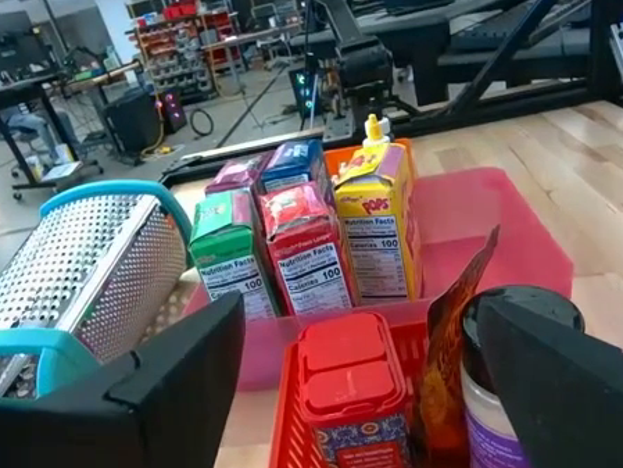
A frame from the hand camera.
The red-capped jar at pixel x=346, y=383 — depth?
196 mm.
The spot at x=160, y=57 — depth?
3999 mm.
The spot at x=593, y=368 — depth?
69 mm.
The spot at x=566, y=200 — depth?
475 mm.
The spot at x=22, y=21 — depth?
3269 mm.
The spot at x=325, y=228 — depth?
268 mm.
